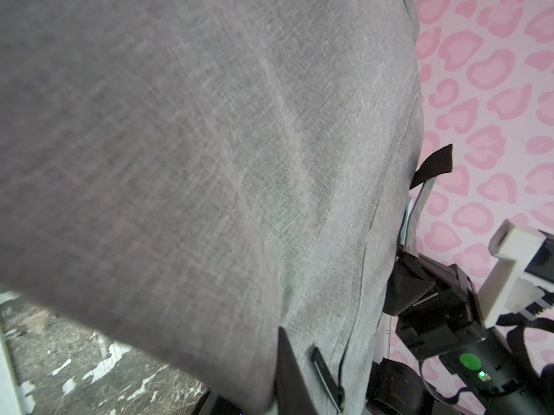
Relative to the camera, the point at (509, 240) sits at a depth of 215 mm.
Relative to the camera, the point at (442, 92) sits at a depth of 597 mm.
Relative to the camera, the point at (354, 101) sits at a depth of 133 mm.
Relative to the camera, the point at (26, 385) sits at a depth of 140 mm.
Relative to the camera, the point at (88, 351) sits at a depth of 164 mm.
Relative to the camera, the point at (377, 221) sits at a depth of 219 mm.
